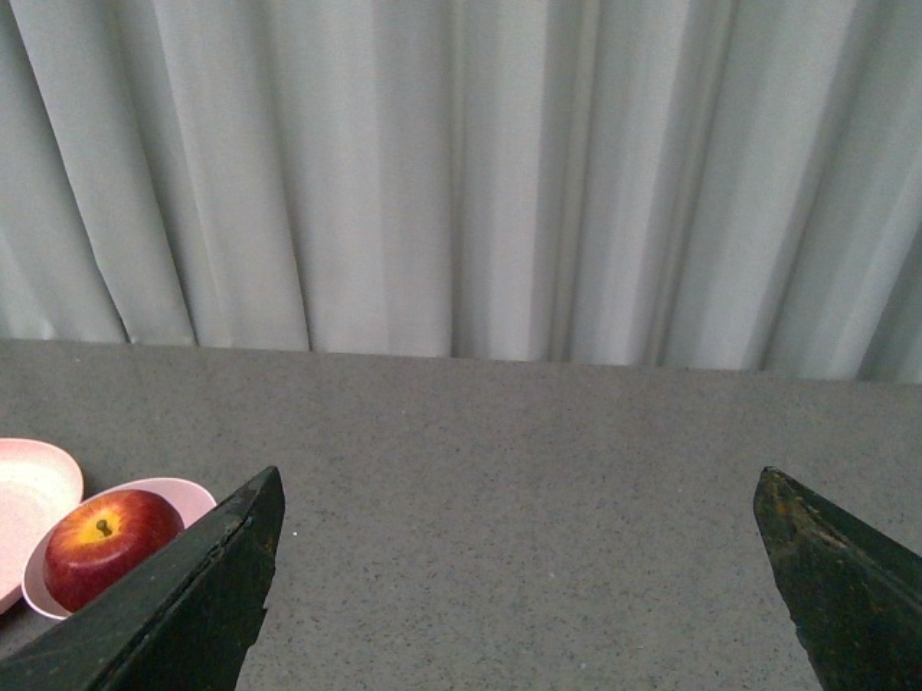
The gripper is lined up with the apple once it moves 22.6 centimeters left and 20.4 centimeters down.
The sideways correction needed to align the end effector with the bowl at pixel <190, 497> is 21.8 centimeters left.
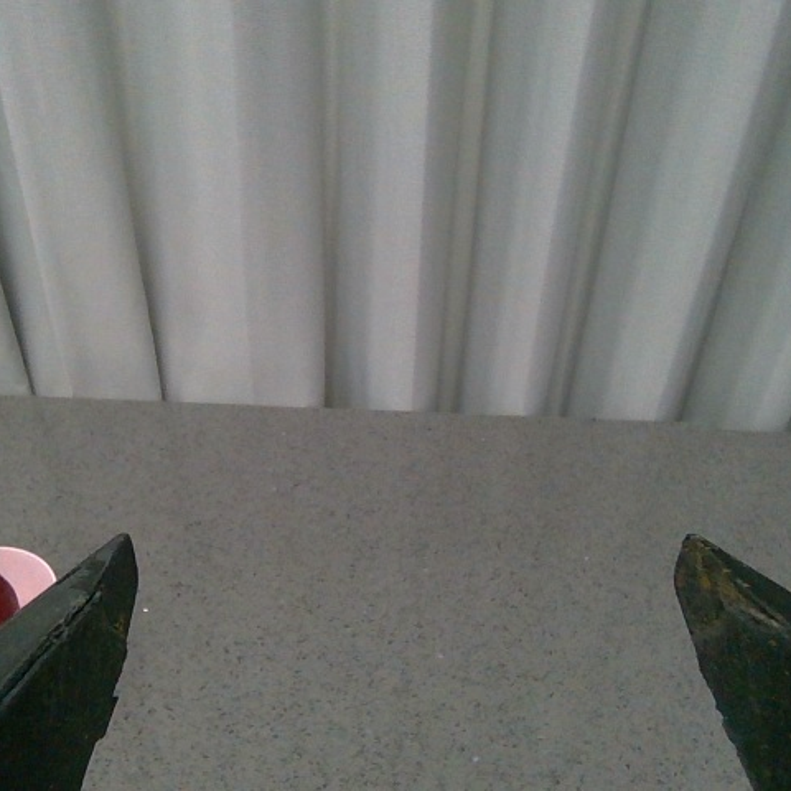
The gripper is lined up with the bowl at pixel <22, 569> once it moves 22.4 centimeters left and 24.8 centimeters down.
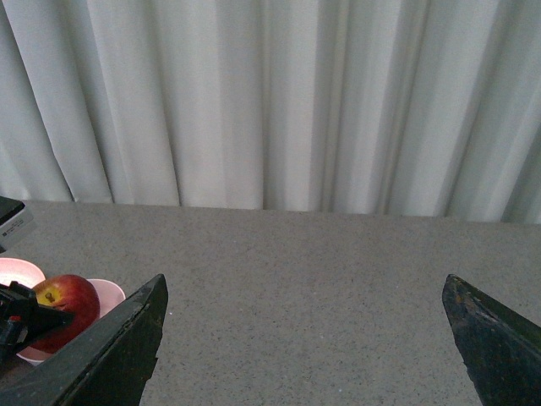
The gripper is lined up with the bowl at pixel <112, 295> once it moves 21.7 centimeters left and 24.9 centimeters down.
